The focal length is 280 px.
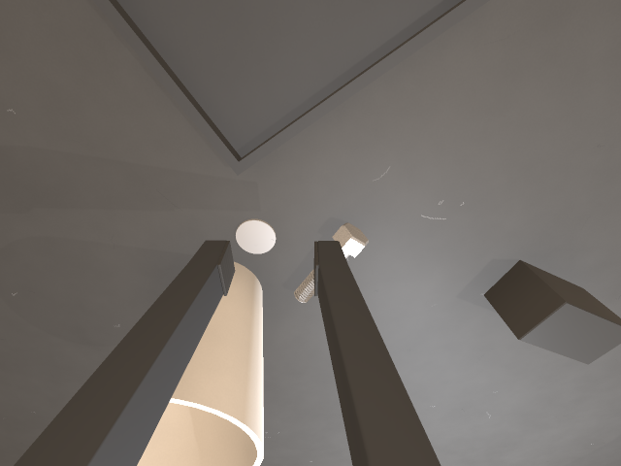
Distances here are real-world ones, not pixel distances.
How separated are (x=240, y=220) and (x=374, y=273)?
0.329ft

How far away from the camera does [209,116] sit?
0.468ft

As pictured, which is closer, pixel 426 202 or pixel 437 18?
pixel 437 18

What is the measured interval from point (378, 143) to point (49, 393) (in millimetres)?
371

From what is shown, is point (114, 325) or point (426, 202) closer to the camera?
point (426, 202)

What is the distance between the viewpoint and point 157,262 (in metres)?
0.193

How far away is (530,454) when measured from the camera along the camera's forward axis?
36.2cm

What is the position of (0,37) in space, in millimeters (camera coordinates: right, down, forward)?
(-140, -88, 127)

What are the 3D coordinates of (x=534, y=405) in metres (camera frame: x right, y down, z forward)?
(0.238, 0.183, 0.299)

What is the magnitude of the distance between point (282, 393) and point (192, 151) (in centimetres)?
24.1

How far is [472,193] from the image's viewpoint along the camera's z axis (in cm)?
17.1

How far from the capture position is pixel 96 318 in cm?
21.9

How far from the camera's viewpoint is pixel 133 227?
178mm

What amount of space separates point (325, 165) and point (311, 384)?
216 mm

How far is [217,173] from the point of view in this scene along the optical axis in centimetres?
16.1

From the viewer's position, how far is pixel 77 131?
0.148 m

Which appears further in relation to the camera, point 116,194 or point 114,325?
point 114,325

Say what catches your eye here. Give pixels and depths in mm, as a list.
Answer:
- coin [255, 236]: 181 mm
- cup [219, 389]: 113 mm
- bolt [349, 246]: 166 mm
- block [554, 314]: 167 mm
